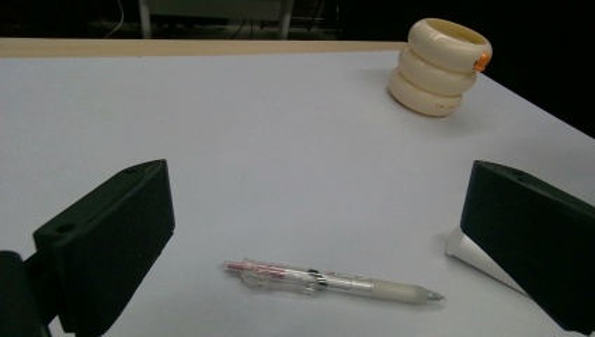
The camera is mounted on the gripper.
distance from camera to the pen @ [261, 274]? No need to be exact. Spell it out. Nineteen centimetres
Any idea how wide the cup @ [445, 55] is? No need to be exact. Spell it out. Ten centimetres
I want to know how far the cup @ [445, 55] is from the camera. No need to be exact. Spell it out. Thirty-five centimetres
